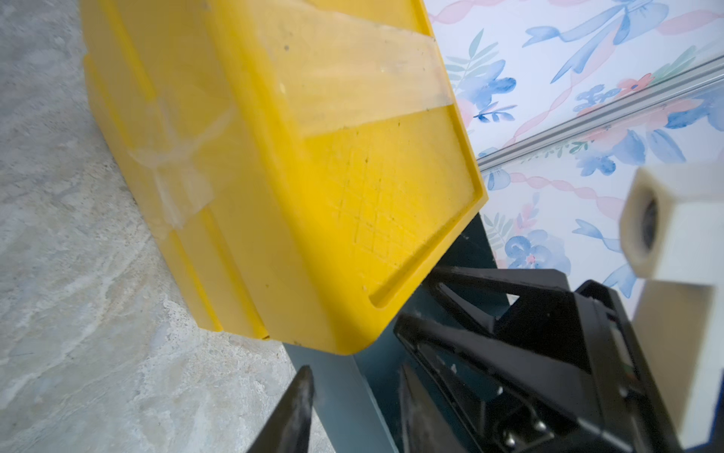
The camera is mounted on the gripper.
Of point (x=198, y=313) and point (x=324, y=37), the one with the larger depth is point (x=198, y=313).
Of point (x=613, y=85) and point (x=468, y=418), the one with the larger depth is point (x=613, y=85).
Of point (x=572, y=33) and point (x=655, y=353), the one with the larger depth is point (x=572, y=33).
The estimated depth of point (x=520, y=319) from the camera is 15 cm.
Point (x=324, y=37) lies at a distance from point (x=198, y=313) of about 22 cm.
